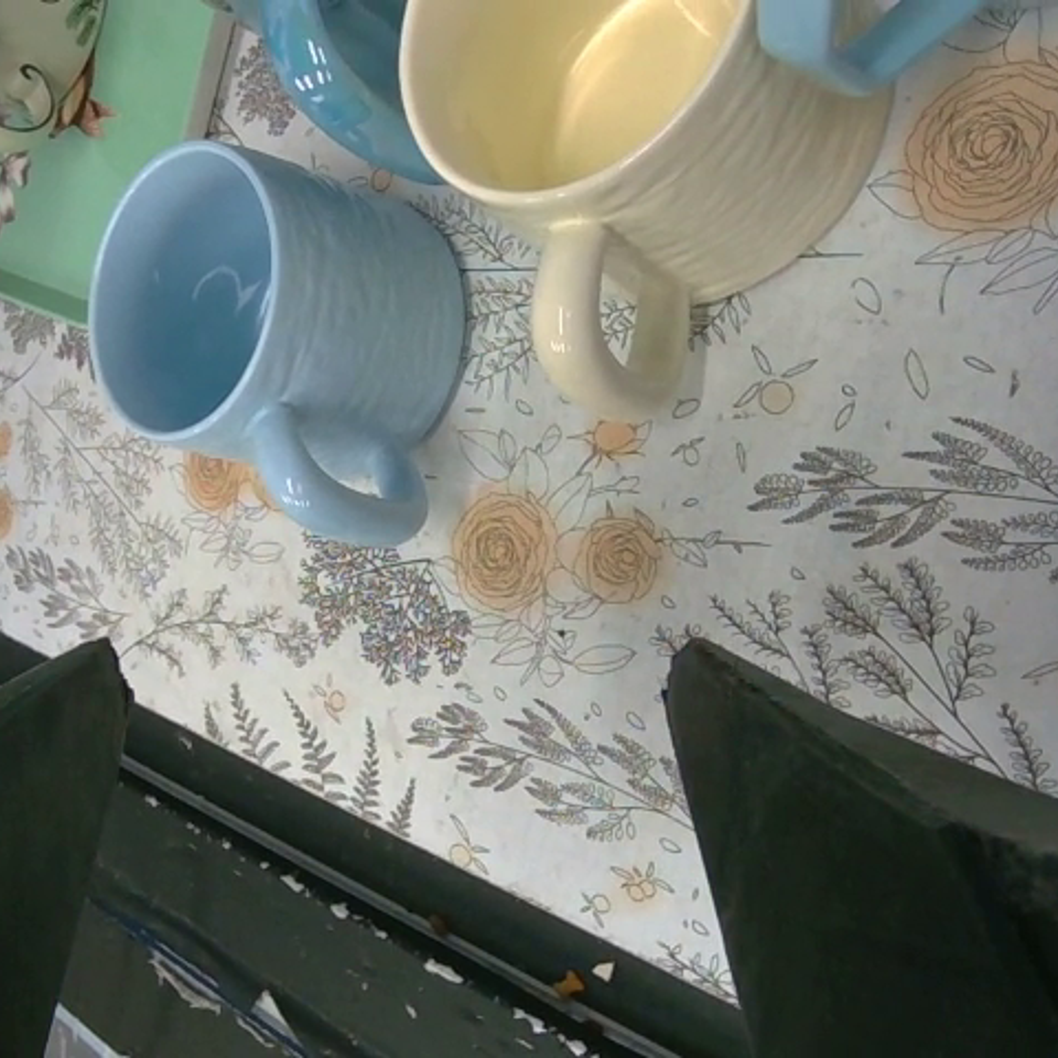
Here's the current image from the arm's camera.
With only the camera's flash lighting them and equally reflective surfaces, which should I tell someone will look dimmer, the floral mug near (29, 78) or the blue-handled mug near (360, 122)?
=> the floral mug
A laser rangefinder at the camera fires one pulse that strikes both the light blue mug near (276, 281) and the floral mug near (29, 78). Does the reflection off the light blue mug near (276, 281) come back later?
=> no
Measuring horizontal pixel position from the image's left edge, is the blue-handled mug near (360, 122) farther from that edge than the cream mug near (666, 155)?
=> no
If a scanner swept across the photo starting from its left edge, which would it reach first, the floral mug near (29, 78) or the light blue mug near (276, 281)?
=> the floral mug
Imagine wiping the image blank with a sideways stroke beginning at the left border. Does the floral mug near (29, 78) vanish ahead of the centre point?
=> yes
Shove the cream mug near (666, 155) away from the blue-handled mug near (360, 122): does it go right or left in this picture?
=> right
